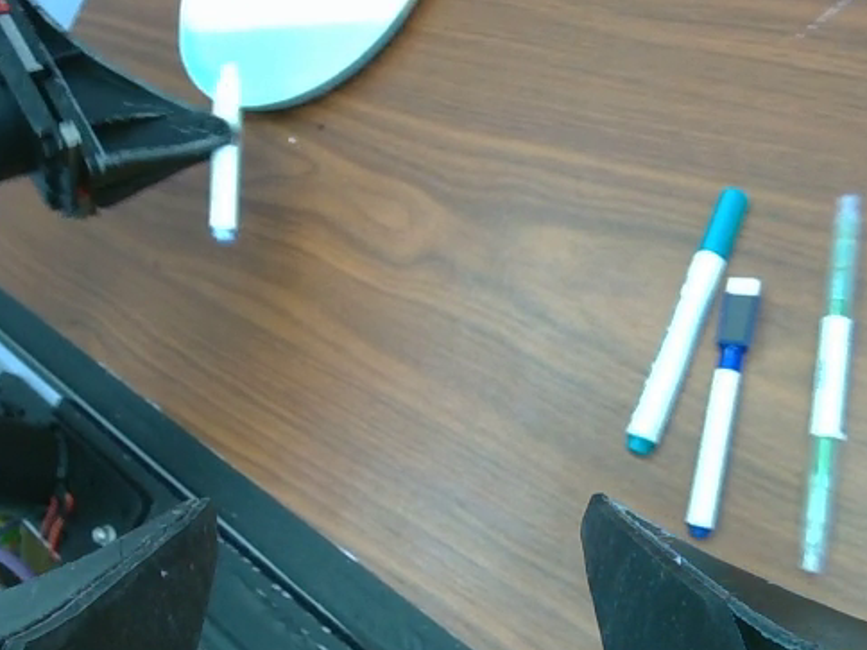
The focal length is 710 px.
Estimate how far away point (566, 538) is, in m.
0.320
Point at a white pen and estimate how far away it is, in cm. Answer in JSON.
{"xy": [228, 95], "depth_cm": 39.9}
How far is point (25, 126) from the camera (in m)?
0.333
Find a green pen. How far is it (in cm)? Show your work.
Pixel: (837, 333)
Edges: (816, 572), (845, 196)
Size in pixels = √((845 − 816)² + (572 − 196)²) = 377 px
Physical size ≈ 15.6 cm
Depth = focal length × physical size / size in pixels = 710 × 15.6 / 377 = 29.4 cm
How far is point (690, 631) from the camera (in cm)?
9.2
